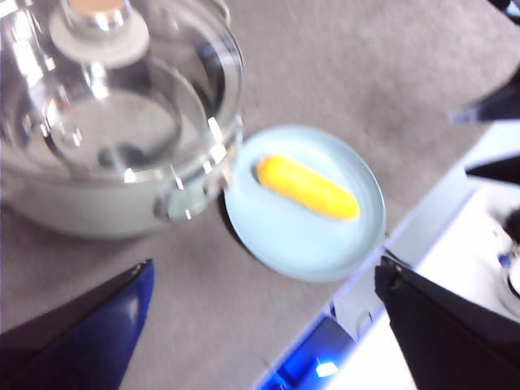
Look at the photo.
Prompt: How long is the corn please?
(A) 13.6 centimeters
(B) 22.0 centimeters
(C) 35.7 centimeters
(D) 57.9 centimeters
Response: A

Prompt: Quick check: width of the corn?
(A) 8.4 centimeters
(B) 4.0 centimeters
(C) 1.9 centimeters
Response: B

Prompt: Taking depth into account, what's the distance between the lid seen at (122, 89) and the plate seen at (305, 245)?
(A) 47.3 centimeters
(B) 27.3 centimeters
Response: B

